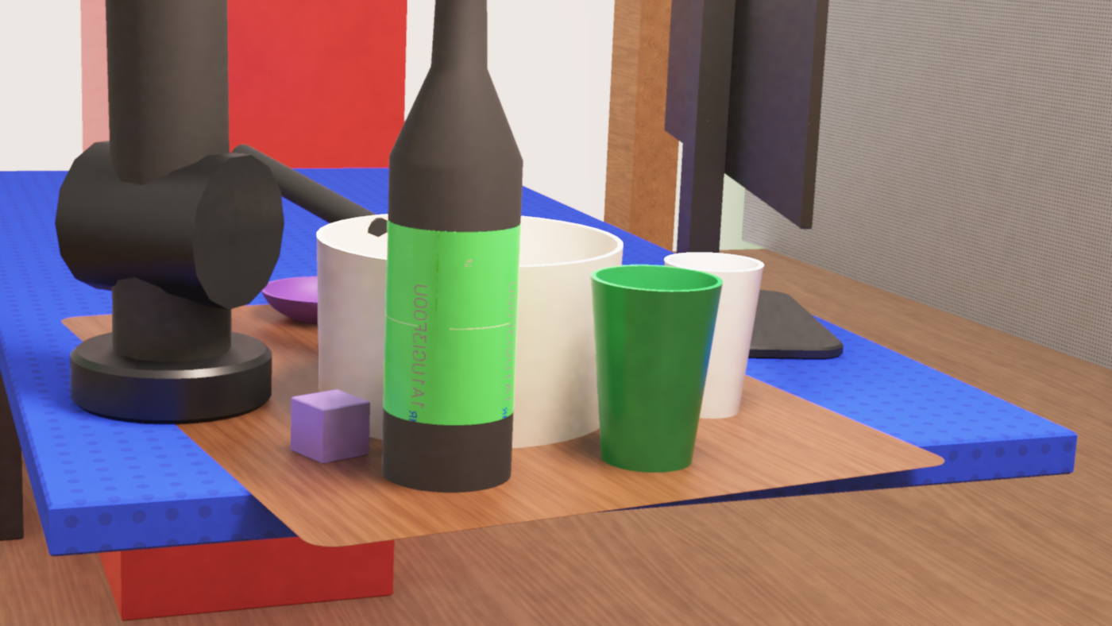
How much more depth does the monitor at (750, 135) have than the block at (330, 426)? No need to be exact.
about 0.3 m
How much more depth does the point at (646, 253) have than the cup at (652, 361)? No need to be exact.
about 0.7 m
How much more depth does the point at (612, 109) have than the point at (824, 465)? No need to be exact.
about 3.5 m
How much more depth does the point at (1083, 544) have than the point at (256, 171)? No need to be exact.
about 2.3 m
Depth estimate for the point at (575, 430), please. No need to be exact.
about 1.1 m
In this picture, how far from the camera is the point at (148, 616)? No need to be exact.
about 2.8 m
